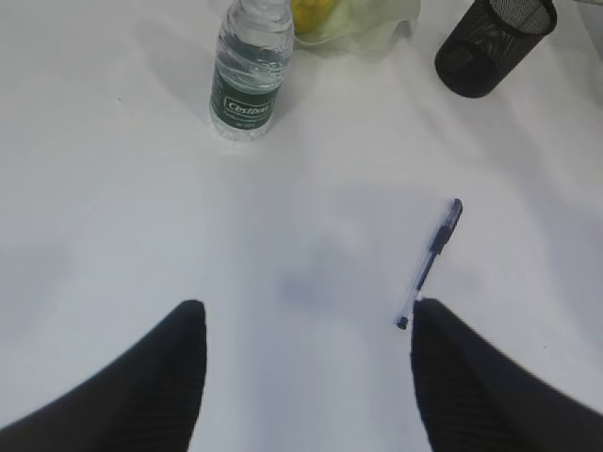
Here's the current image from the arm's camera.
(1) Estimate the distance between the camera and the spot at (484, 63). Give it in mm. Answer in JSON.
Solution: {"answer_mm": 492}
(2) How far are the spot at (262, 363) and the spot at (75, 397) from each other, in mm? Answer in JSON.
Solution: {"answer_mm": 311}
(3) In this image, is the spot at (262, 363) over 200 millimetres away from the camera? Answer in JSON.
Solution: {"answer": true}
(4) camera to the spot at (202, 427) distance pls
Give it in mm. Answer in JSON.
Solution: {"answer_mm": 345}
